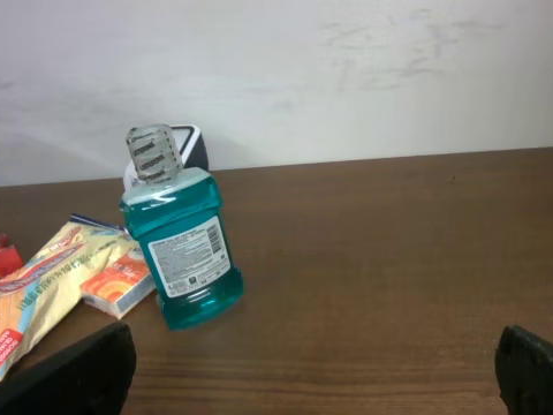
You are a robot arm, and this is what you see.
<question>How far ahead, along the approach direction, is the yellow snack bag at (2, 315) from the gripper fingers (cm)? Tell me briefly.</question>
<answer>16.8 cm or so.</answer>
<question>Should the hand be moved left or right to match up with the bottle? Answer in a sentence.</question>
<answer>Pretty sure it's left.</answer>
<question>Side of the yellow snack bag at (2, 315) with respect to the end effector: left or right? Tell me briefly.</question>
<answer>left</answer>
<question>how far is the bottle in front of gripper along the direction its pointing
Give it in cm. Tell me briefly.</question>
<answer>Roughly 18.1 cm.</answer>
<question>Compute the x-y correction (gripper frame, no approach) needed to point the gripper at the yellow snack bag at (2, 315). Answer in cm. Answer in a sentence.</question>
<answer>The gripper should go 25.9 cm to the left and 13.8 cm down.</answer>
